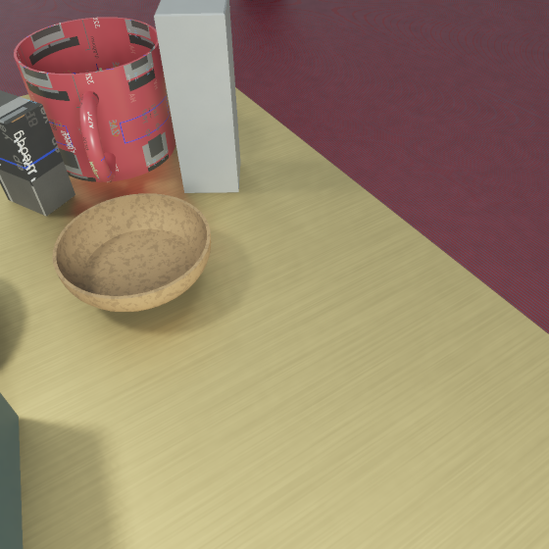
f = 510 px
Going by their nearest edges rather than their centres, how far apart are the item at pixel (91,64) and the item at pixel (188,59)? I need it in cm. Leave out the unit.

1.8

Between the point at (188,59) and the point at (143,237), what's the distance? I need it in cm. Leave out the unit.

10.8

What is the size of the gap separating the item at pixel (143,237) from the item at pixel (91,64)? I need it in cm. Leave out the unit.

1.9

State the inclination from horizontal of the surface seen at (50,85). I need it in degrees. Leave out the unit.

89

